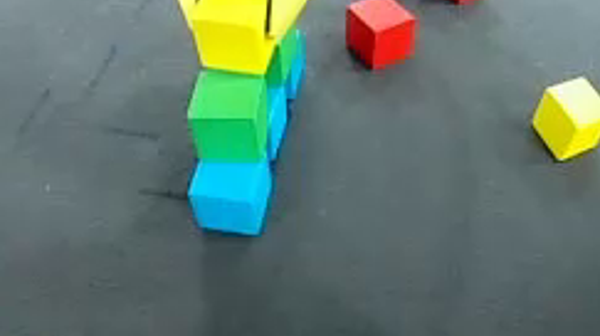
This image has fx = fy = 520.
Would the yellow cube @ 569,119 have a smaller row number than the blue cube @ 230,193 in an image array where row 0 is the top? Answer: yes
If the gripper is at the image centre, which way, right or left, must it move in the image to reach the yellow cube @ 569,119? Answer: right
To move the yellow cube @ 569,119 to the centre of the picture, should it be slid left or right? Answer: left
